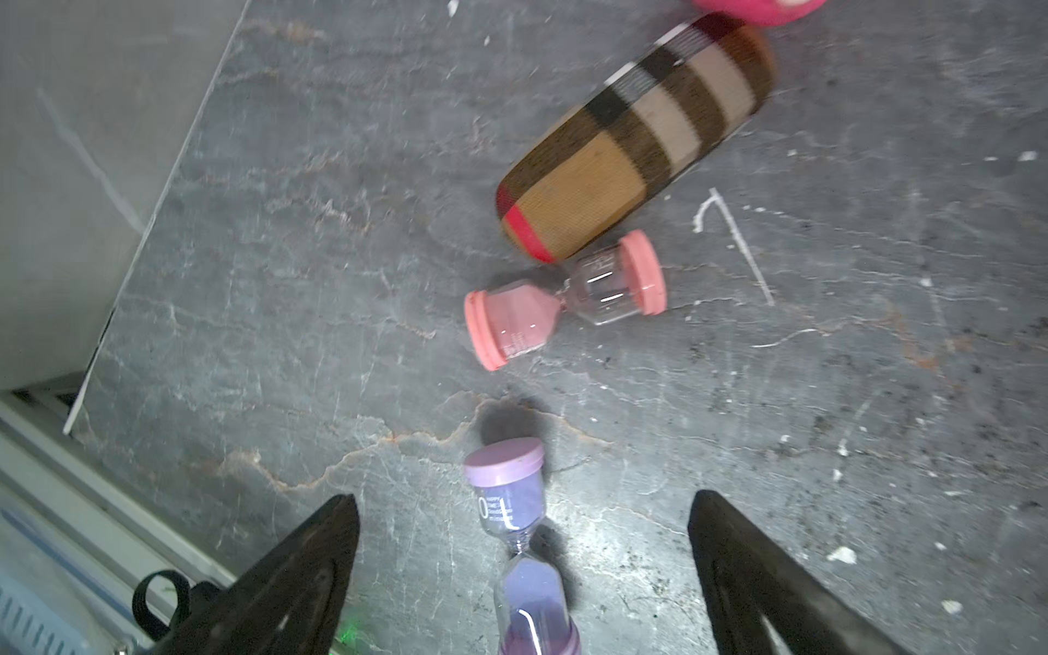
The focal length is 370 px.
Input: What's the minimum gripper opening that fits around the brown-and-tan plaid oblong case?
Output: 5.8 centimeters
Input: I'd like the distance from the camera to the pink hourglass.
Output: 18.7 centimeters
